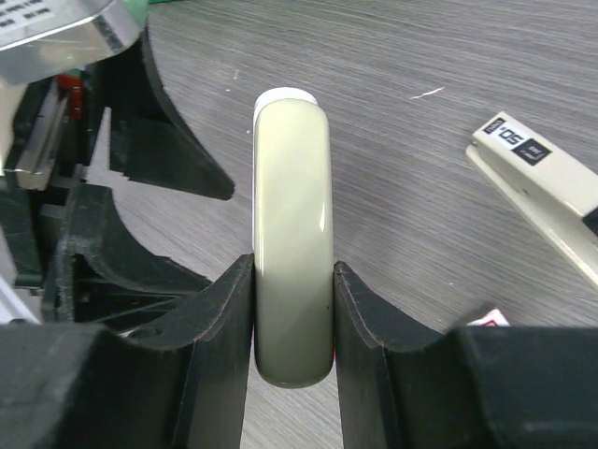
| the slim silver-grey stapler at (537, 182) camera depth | 20.2 centimetres |
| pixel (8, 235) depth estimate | 13.3 centimetres |
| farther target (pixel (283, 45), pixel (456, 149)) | pixel (283, 45) |
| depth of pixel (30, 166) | 11.0 centimetres |
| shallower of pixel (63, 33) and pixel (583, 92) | pixel (63, 33) |
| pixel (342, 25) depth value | 32.5 centimetres |
